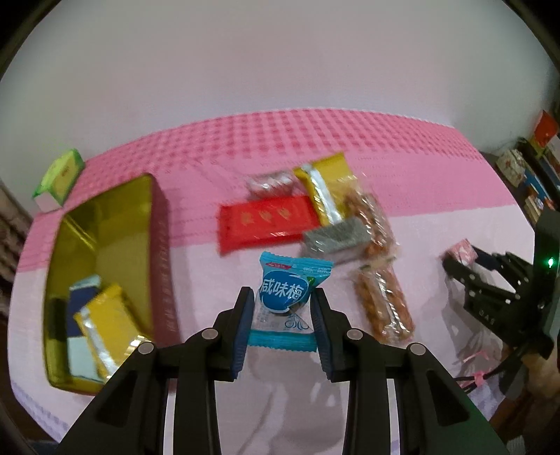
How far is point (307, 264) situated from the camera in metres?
0.113

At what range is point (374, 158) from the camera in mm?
296

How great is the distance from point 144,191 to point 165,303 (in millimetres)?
151

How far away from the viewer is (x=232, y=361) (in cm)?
6.5

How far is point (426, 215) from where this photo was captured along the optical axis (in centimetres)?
23.8

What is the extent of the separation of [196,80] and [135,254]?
323 mm

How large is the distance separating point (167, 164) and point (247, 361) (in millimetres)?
298

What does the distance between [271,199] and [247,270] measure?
0.268 ft

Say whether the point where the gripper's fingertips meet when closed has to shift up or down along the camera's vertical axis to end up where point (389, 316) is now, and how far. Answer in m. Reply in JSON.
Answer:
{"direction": "down", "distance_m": 0.033}

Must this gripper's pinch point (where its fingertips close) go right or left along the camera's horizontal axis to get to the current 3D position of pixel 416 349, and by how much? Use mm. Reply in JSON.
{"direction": "right", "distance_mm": 51}

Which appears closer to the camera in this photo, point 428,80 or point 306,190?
point 306,190

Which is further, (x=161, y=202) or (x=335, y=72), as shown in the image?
(x=335, y=72)

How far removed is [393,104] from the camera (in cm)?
38.4

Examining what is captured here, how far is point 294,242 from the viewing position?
0.216 meters

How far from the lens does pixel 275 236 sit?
0.208 meters

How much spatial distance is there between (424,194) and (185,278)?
32.6 centimetres

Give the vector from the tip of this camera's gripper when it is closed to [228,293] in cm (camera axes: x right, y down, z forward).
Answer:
(-4.7, 1.8, 5.8)

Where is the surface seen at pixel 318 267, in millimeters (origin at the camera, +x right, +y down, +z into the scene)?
(20, 17, 112)

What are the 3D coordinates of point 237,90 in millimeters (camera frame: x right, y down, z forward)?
(-81, -277, 336)

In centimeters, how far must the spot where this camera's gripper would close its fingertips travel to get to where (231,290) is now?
7.5

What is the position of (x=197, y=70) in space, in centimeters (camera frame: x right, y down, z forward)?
(-14.9, -30.0, 28.4)

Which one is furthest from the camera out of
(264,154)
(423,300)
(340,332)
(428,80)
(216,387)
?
(428,80)

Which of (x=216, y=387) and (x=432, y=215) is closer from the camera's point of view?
(x=216, y=387)

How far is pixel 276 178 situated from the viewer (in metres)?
0.224

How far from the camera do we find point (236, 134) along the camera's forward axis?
12.87 inches

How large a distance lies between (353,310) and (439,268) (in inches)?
4.79

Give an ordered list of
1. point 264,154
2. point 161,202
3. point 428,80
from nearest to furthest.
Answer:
point 161,202, point 264,154, point 428,80
